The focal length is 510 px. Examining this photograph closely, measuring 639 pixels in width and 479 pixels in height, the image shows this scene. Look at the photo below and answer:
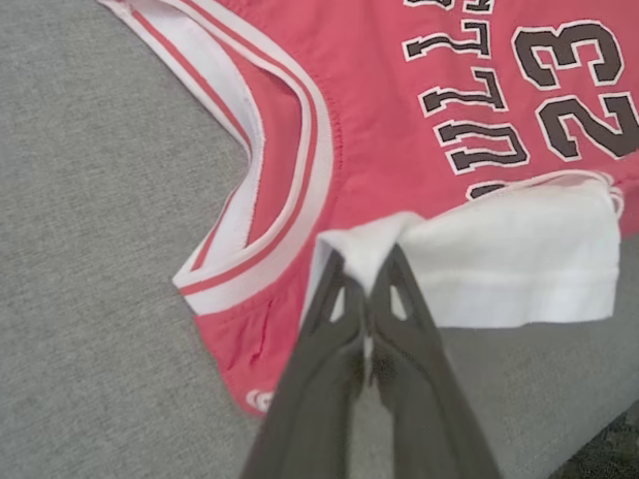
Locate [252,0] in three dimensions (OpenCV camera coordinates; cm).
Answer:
(-3.1, -11.2, 23.3)

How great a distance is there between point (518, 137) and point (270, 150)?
0.462 ft

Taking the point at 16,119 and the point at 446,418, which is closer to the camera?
the point at 446,418

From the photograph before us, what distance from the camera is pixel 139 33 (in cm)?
22.0

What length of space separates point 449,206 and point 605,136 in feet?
0.417

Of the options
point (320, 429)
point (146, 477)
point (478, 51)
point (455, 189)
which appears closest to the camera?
point (320, 429)

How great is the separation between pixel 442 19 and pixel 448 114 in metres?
0.057

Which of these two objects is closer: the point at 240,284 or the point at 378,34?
the point at 240,284

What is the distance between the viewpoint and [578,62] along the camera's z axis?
28.7cm

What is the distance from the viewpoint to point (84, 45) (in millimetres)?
212

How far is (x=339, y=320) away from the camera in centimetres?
8.3

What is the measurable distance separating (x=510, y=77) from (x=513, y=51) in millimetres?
19

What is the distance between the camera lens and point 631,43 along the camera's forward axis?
0.304 metres

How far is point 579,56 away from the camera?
0.947 feet

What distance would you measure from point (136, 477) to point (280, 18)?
19.9 centimetres

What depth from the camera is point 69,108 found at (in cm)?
20.4

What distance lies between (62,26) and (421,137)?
0.164 m

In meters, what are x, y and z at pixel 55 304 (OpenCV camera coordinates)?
(-0.092, 0.022, 0.186)

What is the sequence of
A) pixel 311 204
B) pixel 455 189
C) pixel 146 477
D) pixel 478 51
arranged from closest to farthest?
pixel 146 477 → pixel 311 204 → pixel 455 189 → pixel 478 51

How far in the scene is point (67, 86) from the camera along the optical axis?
8.11 inches

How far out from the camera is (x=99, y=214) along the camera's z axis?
7.73 inches

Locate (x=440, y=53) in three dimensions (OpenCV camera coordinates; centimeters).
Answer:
(6.3, -9.8, 25.4)

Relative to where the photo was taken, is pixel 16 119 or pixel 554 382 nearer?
pixel 16 119
